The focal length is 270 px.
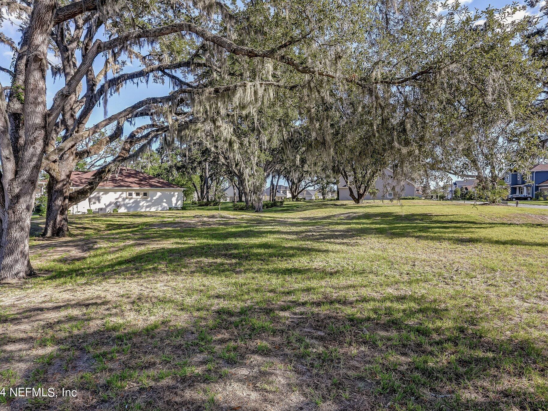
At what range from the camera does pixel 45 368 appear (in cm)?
262

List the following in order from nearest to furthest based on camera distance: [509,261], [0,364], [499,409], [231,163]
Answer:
[499,409]
[0,364]
[509,261]
[231,163]

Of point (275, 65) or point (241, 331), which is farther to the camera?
point (275, 65)

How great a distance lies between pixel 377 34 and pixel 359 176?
14.9m

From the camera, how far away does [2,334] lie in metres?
3.31

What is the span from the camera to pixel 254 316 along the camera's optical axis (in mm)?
3629

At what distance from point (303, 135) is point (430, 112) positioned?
12.5 m

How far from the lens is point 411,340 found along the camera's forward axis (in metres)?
2.96

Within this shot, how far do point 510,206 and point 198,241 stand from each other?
917 inches

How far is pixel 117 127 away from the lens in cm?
975

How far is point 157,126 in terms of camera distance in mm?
10942

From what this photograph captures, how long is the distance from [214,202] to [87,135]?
30540 millimetres

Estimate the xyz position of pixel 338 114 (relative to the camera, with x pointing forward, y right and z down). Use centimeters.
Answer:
(887, 217, -302)

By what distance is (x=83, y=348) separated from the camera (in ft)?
9.71

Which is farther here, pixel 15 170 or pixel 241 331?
pixel 15 170

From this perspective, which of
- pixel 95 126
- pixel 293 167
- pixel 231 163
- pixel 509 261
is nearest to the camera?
pixel 509 261

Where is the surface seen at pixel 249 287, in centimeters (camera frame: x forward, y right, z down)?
(481, -44, 147)

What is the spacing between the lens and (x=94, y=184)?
10.1 metres

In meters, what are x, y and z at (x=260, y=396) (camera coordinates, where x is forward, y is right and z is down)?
(2.16, -0.10, 1.54)

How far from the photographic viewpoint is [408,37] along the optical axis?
752 centimetres

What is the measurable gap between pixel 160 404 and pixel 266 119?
17546mm

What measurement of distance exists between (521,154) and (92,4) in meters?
11.4

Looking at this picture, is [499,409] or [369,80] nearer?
[499,409]
